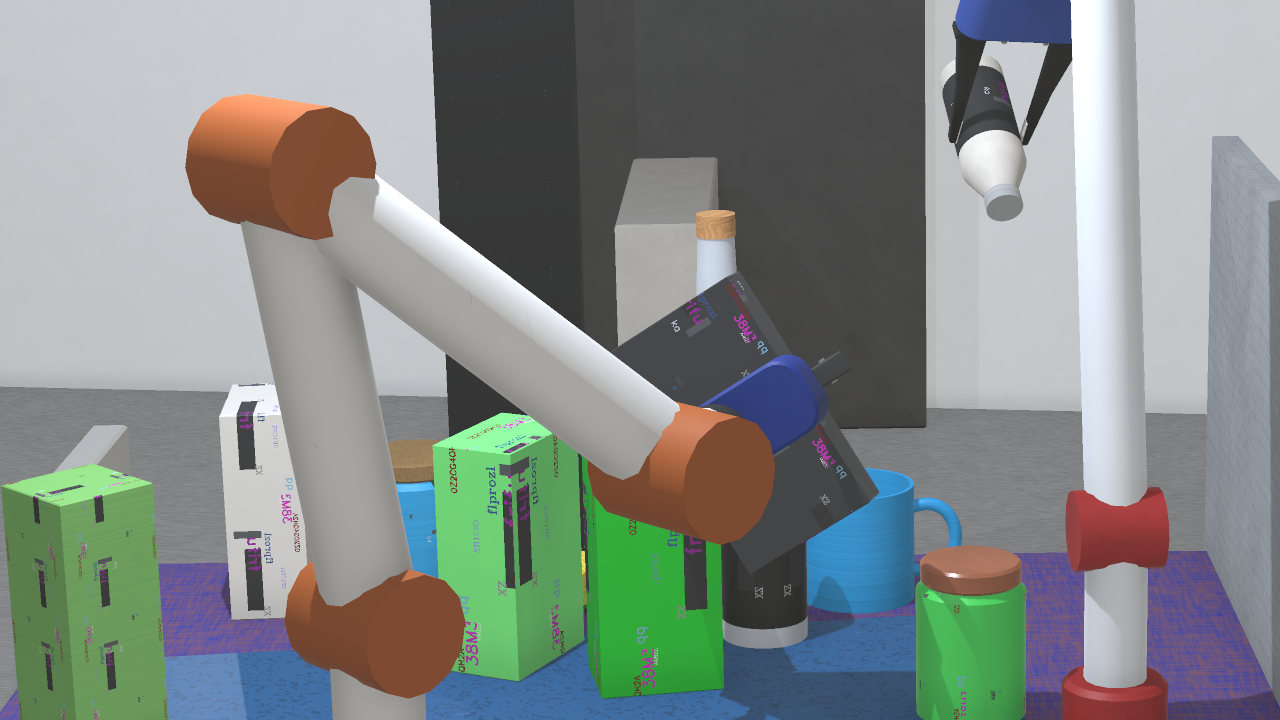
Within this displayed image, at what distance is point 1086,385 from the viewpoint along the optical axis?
6.462ft

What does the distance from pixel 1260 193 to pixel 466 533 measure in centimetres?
61.2

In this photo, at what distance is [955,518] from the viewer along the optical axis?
2276mm

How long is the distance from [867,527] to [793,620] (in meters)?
0.105

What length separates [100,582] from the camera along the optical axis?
1.951 m

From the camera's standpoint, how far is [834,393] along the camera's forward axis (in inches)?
203.80

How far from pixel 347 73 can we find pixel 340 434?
12.189ft

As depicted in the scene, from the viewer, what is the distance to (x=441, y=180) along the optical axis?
393.5 centimetres

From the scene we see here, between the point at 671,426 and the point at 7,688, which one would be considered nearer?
the point at 671,426

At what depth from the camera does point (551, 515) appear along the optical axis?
2.153 m

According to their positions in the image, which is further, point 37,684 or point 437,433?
point 437,433

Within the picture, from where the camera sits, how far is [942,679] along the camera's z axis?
1.998 m

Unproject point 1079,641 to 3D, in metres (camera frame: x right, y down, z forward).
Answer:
(0.324, 0.208, 2.188)

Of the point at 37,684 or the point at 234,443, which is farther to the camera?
the point at 234,443

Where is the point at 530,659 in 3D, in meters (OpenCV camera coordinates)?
(-0.079, 0.216, 2.143)

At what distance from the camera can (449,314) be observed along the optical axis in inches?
66.58

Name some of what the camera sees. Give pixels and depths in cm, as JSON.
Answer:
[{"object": "mug", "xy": [872, 550], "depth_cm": 225.3}, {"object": "bottle", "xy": [989, 139], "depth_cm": 240.7}]

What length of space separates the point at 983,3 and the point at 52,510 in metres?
0.840
